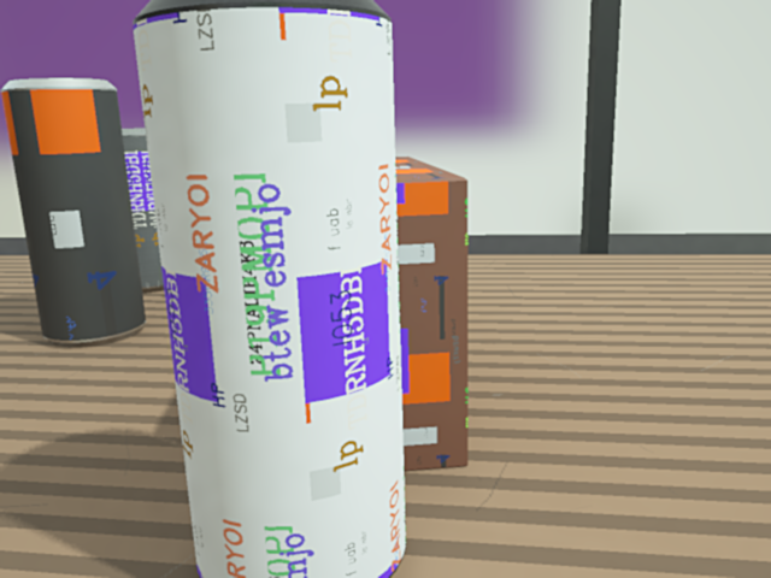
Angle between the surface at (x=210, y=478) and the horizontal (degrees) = 90
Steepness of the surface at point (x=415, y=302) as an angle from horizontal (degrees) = 90
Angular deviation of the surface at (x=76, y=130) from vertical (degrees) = 0
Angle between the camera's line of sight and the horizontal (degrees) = 14
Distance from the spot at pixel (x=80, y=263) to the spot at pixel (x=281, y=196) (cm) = 24.7
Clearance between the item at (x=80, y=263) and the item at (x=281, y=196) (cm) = 19.0
